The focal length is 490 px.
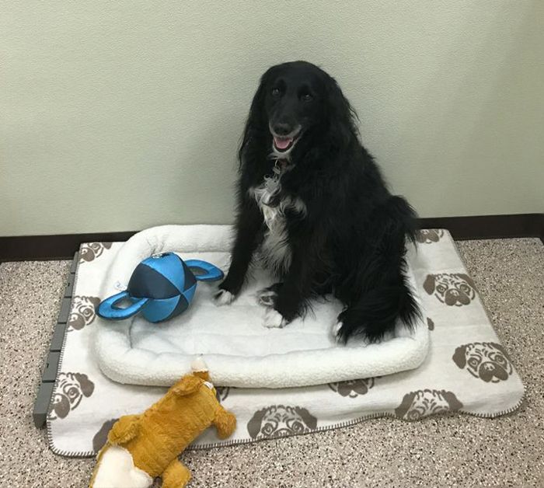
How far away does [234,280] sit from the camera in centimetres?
160

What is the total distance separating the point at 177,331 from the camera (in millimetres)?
1500

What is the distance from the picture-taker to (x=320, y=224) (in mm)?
1354

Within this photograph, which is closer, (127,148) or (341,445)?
(341,445)

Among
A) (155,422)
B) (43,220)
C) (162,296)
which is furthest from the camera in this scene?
(43,220)

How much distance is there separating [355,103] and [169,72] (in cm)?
58

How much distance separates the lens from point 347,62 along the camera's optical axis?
1.46 meters

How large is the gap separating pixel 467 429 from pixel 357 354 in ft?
1.20

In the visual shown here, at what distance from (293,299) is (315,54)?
734 millimetres

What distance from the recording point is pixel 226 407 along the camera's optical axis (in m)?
1.31

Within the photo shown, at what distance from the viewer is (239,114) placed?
1540mm

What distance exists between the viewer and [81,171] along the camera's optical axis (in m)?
1.62

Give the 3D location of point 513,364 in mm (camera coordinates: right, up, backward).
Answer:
(731, -366, -1488)

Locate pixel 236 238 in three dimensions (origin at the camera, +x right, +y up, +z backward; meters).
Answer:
(-0.11, 0.02, -1.55)

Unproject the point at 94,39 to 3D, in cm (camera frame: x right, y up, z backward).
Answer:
(-49, 57, -136)

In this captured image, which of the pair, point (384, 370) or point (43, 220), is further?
point (43, 220)

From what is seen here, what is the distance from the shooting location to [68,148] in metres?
1.56

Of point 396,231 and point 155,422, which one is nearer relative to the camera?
point 155,422

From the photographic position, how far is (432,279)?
1729 mm

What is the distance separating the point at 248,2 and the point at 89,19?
0.43 metres

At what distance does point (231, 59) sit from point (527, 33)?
89 centimetres

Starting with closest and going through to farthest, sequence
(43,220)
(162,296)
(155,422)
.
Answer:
1. (155,422)
2. (162,296)
3. (43,220)

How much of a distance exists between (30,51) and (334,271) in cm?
109
